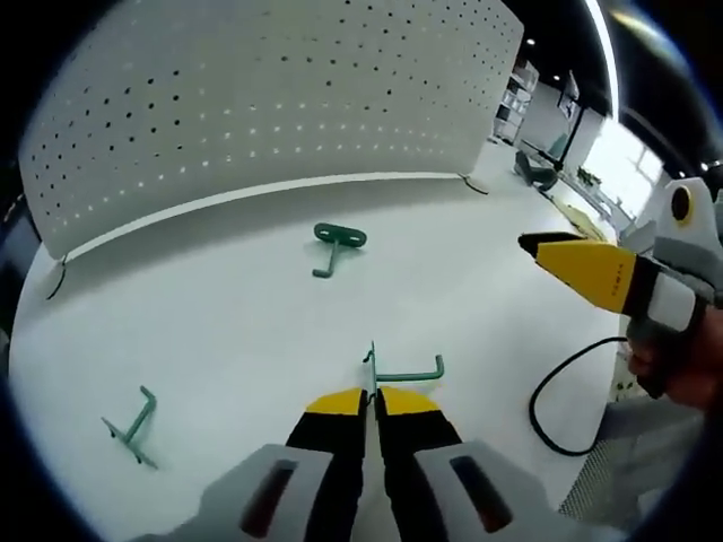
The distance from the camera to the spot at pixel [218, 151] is 18.0 centimetres.
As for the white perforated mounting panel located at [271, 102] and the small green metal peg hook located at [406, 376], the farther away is the white perforated mounting panel.
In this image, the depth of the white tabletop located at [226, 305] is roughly 14.4 centimetres.
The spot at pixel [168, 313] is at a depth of 12.6 centimetres.
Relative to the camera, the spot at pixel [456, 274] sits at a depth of 21.3 centimetres.
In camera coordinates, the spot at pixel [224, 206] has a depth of 21.6 centimetres.
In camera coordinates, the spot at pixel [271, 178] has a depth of 23.8 centimetres.
